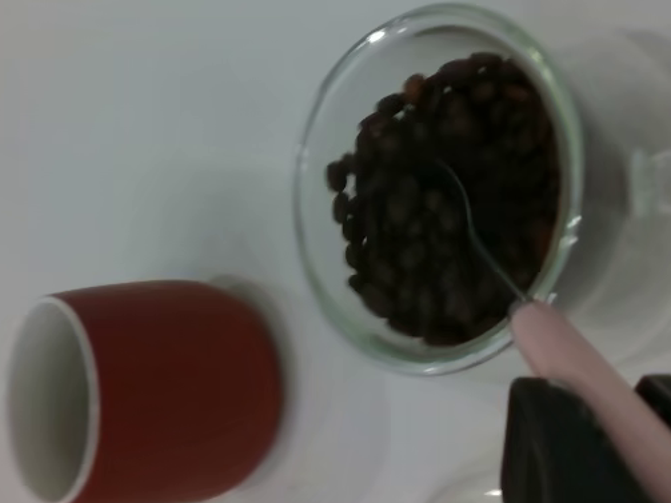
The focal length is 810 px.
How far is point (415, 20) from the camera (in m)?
0.202
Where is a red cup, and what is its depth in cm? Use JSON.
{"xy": [143, 398], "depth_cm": 29.1}
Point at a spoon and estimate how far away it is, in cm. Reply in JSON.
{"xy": [662, 471], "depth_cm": 10.7}
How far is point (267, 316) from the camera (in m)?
0.354
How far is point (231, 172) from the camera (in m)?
0.379
